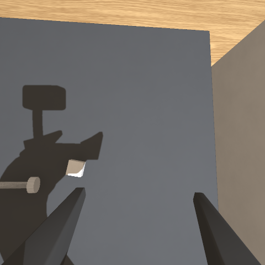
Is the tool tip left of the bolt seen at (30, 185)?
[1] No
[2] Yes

1

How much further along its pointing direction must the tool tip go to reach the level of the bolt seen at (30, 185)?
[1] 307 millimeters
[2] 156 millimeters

2

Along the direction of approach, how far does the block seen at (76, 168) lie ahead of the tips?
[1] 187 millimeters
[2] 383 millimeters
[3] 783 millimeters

1

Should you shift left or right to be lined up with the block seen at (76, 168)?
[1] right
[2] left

2

